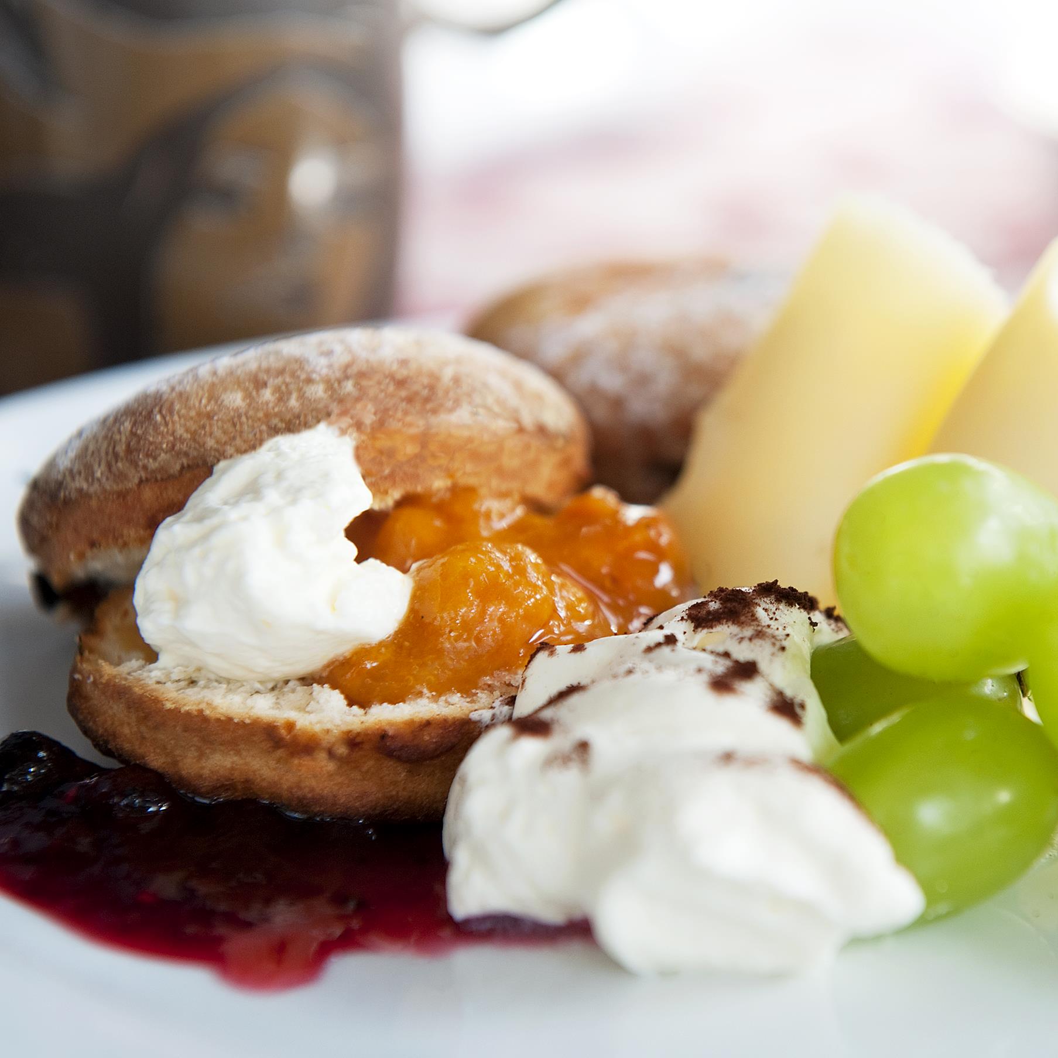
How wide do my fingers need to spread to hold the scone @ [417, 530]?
2.9 inches
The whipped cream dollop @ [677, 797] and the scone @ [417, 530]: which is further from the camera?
the scone
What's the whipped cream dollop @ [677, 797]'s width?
1.6 inches
